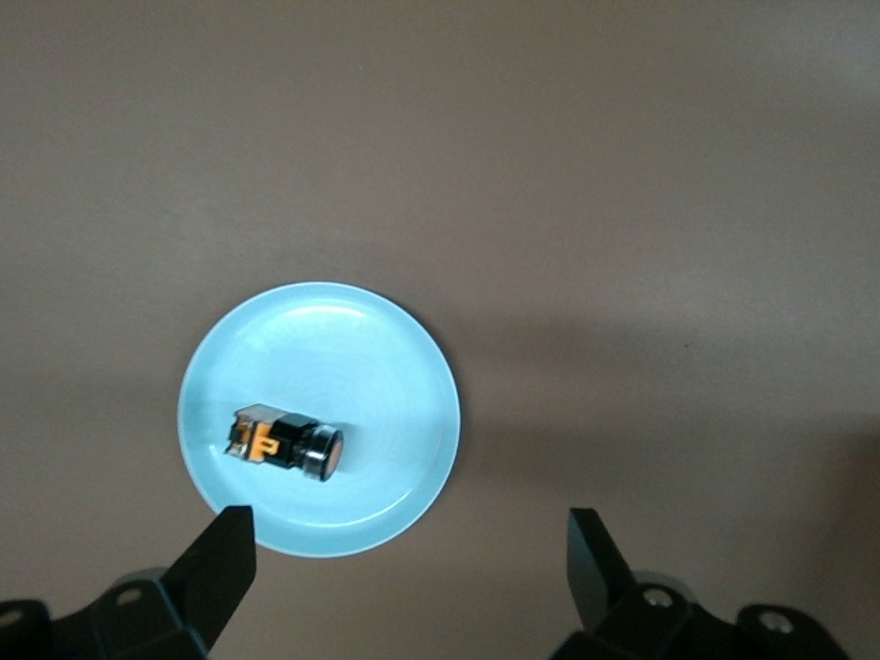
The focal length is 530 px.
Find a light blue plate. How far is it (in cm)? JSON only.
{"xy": [334, 354], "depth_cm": 36.2}
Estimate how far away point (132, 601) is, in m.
0.10
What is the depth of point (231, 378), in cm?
36.2
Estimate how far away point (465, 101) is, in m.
0.36
